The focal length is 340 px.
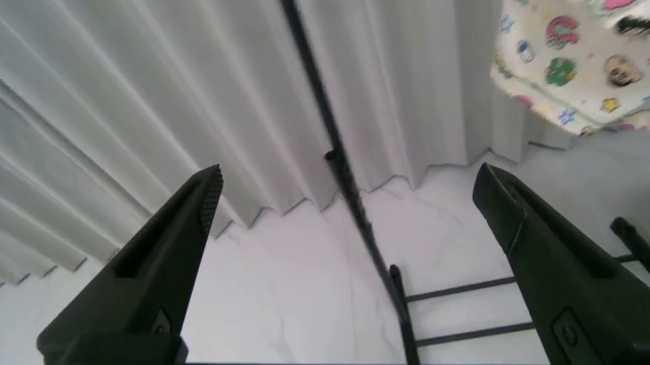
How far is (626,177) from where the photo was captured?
115.4cm

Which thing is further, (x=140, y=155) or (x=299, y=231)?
(x=299, y=231)

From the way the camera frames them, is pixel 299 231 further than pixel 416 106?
Yes

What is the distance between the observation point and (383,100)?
121.2cm

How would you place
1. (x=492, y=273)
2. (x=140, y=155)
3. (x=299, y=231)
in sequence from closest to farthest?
1. (x=492, y=273)
2. (x=140, y=155)
3. (x=299, y=231)

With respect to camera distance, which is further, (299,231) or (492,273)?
(299,231)

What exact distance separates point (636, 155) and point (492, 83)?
22.98 inches

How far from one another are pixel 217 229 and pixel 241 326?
485mm

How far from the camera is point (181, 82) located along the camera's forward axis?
1117mm

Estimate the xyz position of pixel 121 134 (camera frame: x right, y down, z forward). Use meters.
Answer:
(-0.732, -0.172, 1.180)

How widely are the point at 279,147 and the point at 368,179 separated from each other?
412 millimetres

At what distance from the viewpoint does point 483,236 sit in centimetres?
118.0

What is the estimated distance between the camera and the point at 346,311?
1.14m

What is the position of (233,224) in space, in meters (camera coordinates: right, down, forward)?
(-0.444, 0.201, 1.601)

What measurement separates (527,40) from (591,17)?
120mm

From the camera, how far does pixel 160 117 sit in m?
1.15

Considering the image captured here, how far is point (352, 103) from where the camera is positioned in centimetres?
121.9

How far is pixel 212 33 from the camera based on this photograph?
3.352 feet

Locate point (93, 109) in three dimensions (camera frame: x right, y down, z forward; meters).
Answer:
(-0.780, -0.248, 1.103)

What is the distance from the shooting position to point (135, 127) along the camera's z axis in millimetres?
1188

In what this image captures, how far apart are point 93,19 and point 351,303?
118.6 cm

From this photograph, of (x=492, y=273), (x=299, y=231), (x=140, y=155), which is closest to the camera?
(x=492, y=273)

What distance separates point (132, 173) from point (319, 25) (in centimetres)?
93.0
